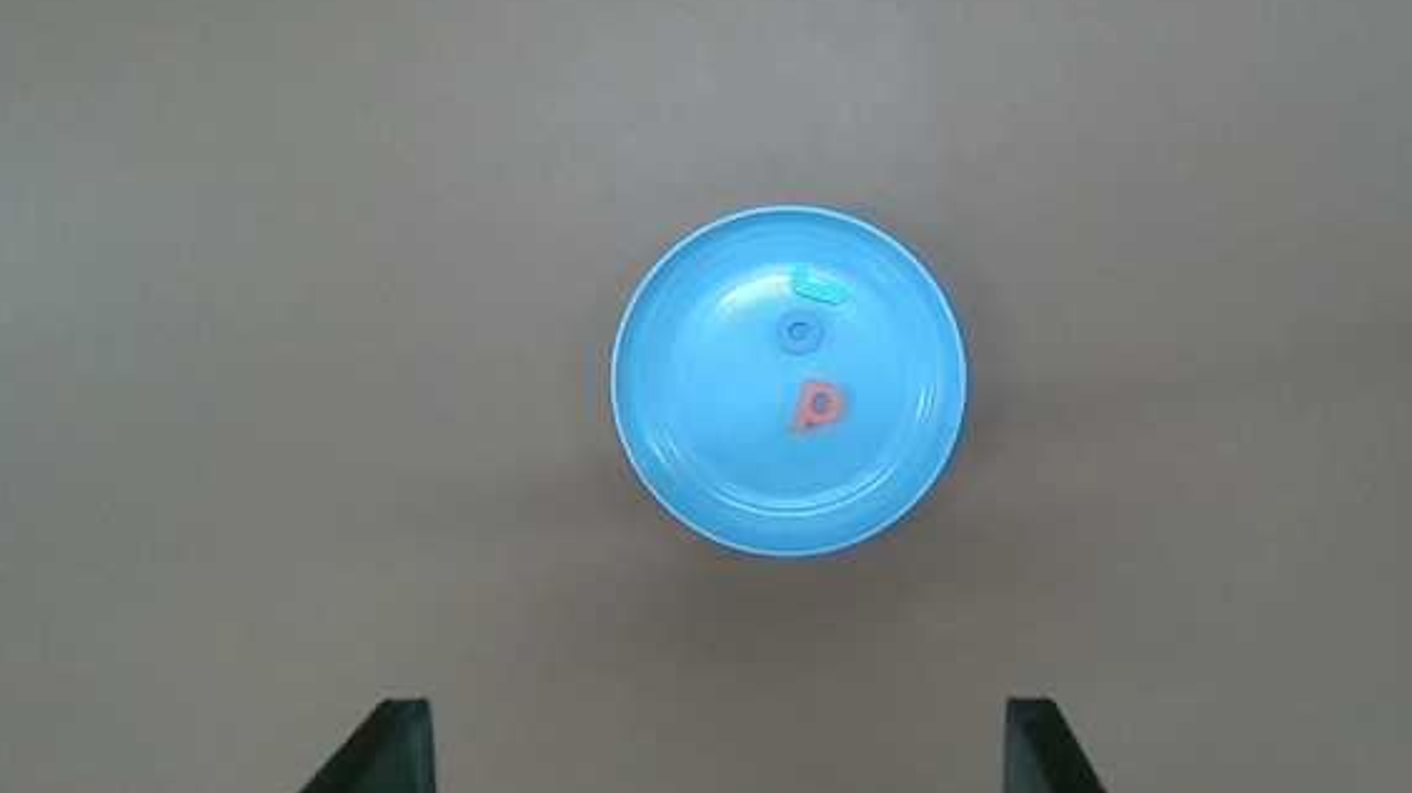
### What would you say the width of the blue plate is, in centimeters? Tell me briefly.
That'd be about 19.7 cm.

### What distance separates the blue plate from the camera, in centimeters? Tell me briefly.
Somewhere near 55.8 cm.

